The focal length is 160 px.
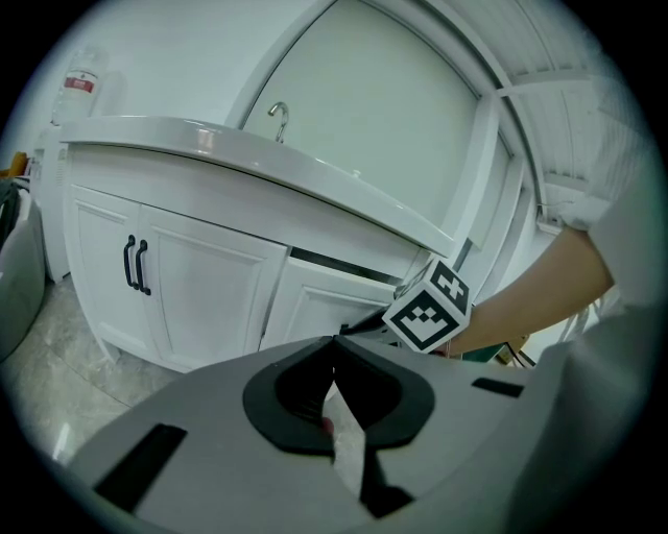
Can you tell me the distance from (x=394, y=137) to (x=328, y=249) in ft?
3.177

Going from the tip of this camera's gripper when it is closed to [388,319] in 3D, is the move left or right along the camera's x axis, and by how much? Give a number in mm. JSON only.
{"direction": "right", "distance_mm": 55}

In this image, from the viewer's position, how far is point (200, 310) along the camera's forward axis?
0.879ft

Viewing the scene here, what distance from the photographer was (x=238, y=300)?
0.282 meters

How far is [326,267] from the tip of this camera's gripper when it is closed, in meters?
0.190

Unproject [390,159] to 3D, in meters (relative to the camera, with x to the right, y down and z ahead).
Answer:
(0.362, -0.645, 0.818)

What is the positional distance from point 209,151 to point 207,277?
212 millimetres

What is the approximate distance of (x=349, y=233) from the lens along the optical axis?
0.285m

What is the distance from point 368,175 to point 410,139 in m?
0.414

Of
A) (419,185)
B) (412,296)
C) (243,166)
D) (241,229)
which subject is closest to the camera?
(412,296)

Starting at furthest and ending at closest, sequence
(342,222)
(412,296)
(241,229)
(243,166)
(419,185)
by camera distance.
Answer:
(419,185)
(342,222)
(241,229)
(243,166)
(412,296)

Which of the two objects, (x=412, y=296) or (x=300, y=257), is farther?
(x=300, y=257)

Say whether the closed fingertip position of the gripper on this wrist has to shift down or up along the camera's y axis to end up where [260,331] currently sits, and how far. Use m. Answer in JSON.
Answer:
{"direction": "down", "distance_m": 0.096}

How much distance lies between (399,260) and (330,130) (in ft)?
2.597

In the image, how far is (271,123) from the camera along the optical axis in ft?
1.586

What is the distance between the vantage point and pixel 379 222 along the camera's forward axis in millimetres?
264

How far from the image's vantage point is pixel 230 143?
15.0 centimetres

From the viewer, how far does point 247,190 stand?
21.4 cm

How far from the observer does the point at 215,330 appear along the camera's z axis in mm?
294

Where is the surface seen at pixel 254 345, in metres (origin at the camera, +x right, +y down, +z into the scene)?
(-0.186, 0.196, 0.334)

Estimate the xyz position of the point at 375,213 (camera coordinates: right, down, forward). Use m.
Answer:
(0.071, -0.084, 0.243)

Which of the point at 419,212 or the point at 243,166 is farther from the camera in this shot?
the point at 419,212

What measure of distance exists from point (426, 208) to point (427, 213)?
44mm

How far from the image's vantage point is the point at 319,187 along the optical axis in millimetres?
206

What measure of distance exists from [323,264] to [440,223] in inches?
50.19

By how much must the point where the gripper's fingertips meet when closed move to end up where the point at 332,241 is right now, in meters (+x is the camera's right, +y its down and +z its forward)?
(-0.006, -0.096, 0.174)
